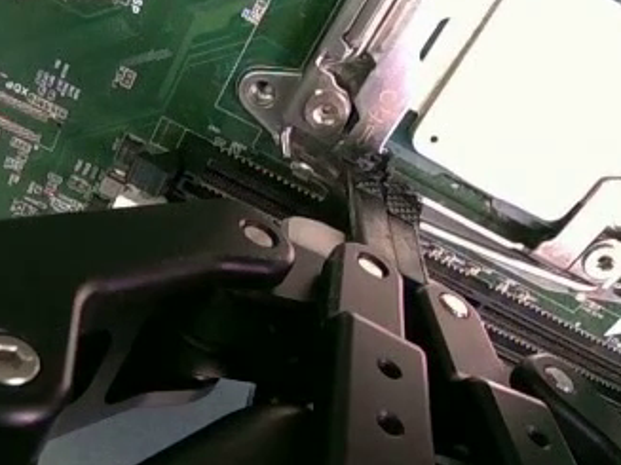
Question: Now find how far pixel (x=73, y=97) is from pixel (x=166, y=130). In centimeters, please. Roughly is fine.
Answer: approximately 2 cm

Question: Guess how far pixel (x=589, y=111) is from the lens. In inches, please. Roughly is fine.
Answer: approximately 6 in

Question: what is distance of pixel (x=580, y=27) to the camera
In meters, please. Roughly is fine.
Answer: approximately 0.14 m

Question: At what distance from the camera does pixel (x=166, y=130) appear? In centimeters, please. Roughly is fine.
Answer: approximately 16 cm

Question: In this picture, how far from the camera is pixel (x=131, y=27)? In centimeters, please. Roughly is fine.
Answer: approximately 15 cm

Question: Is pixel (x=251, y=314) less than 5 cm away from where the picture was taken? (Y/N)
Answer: N

